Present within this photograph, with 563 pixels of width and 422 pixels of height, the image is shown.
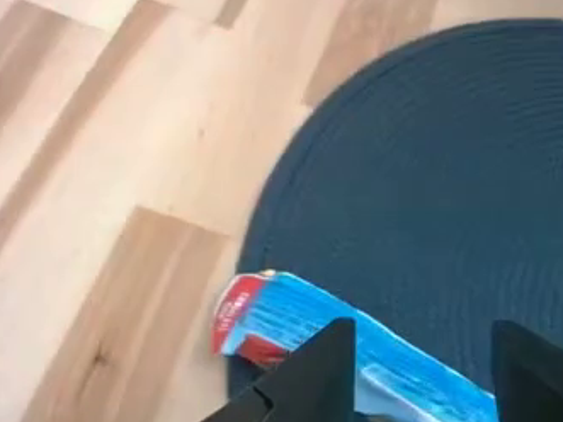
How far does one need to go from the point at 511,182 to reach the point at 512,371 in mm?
183

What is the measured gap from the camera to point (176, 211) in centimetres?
23.0

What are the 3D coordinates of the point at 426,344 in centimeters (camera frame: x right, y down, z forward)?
(5.7, 5.3, 20.9)

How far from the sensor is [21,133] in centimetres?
24.0

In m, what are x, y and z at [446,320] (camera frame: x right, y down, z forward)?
(0.067, 0.044, 0.215)

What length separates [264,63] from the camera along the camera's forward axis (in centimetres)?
27.0

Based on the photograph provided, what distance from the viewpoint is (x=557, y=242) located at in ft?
0.78

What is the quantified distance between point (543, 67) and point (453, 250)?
129 mm

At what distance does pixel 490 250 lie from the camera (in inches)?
9.09

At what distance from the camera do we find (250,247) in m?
0.22

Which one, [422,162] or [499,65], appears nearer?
[422,162]

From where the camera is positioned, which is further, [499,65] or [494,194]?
[499,65]

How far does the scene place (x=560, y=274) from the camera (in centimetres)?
22.9

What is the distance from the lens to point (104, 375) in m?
0.20

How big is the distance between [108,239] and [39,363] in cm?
5.0

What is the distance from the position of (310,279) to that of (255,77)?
0.10 m

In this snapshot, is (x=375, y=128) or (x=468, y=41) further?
(x=468, y=41)
